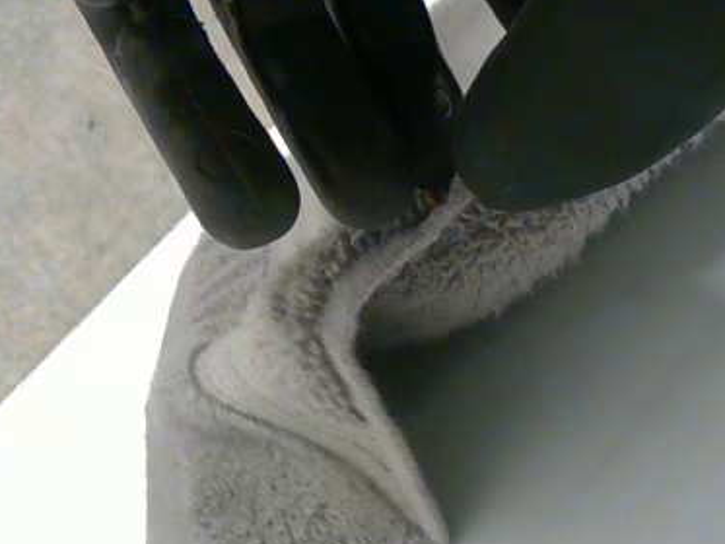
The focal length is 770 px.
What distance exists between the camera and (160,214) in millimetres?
643

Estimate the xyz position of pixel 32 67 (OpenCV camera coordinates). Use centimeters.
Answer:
(-24.5, -15.4, 59.2)

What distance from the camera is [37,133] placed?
0.602m

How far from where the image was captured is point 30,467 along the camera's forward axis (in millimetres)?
438

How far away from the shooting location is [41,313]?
2.070 ft

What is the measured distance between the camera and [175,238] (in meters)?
0.611

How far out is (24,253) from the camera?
0.617 meters

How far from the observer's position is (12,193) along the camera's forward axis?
60.6 centimetres

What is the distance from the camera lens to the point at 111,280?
25.20 inches

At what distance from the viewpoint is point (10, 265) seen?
61.6 cm
